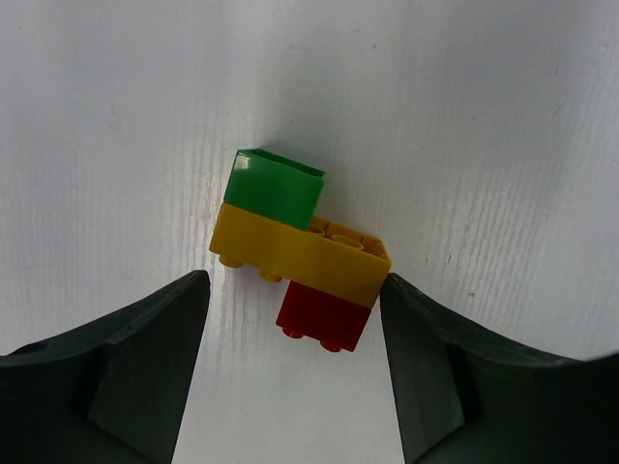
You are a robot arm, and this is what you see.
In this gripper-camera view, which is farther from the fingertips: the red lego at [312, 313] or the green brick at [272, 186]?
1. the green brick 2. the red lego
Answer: 1
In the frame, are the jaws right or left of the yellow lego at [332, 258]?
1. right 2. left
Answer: 2
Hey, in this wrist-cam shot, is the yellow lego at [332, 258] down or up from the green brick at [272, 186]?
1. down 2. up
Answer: 1
